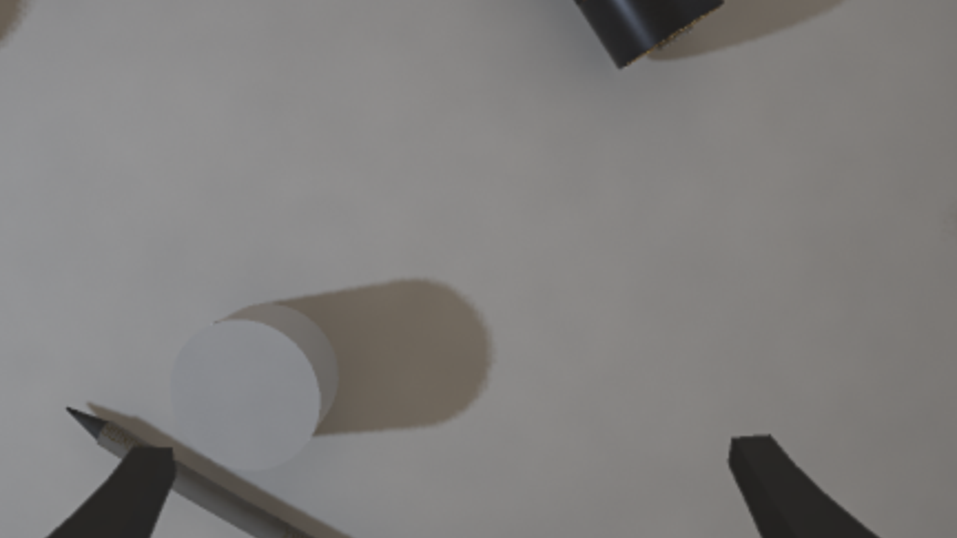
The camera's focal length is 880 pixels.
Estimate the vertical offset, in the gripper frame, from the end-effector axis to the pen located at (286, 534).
8.2 cm down
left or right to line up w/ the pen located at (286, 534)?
Left
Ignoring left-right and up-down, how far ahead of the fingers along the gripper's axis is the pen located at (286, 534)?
~8.4 cm
